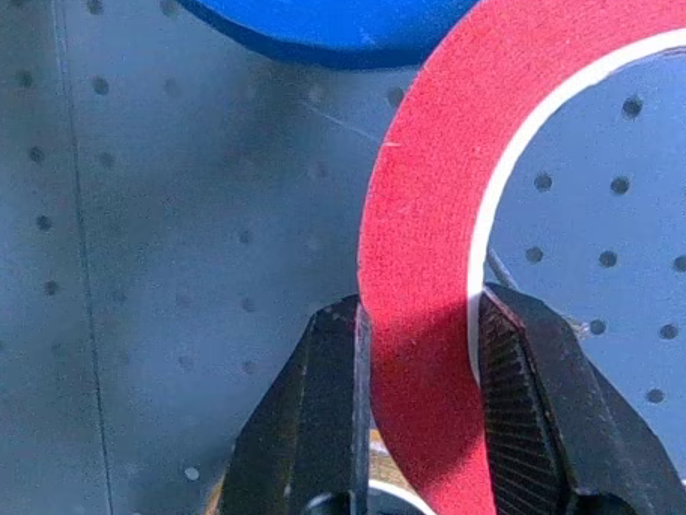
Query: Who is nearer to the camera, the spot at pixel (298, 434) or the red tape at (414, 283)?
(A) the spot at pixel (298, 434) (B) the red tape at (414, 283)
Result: A
